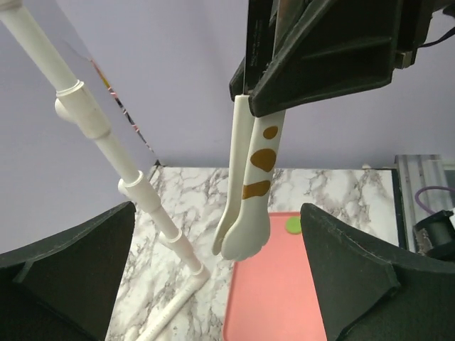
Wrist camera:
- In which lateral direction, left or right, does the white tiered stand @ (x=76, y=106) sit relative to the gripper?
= left
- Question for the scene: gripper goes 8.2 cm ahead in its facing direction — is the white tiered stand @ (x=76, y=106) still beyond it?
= Yes.
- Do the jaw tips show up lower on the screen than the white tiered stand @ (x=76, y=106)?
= Yes.
